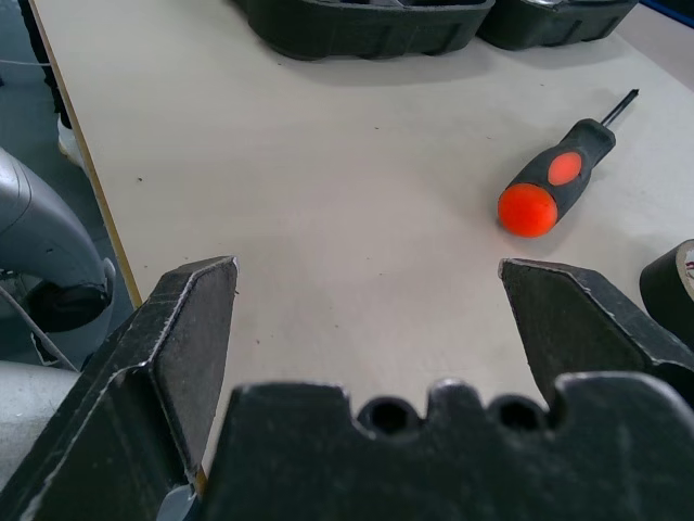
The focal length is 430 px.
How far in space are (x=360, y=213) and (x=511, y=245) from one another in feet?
0.24

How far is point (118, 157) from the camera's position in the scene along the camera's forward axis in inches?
6.65

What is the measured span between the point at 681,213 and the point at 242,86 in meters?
0.26

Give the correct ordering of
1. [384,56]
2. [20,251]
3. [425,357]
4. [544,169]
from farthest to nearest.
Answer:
[20,251] > [384,56] > [544,169] > [425,357]

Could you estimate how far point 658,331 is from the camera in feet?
0.21

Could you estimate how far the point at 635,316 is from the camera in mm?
68

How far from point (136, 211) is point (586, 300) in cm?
14.6

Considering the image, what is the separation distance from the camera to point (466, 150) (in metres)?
0.24

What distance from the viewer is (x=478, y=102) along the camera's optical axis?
0.891ft

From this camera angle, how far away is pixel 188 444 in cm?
6.8

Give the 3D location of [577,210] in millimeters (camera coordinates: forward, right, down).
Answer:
(223, 124, -23)

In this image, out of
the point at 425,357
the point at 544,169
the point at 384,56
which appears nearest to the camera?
the point at 425,357

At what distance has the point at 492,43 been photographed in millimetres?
319

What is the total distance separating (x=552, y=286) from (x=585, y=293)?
10 mm

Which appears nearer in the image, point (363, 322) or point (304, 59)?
point (363, 322)

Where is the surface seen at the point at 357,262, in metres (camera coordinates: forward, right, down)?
(0.171, 0.007, 0.003)

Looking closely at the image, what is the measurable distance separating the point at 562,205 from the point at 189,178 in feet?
0.54

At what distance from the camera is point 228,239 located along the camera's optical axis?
0.16m

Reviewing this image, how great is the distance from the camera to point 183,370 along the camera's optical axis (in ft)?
0.22

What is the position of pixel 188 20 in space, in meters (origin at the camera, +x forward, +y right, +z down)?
(0.241, -0.086, -0.132)

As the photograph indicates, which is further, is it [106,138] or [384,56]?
[384,56]

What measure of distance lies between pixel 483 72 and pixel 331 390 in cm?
29.7
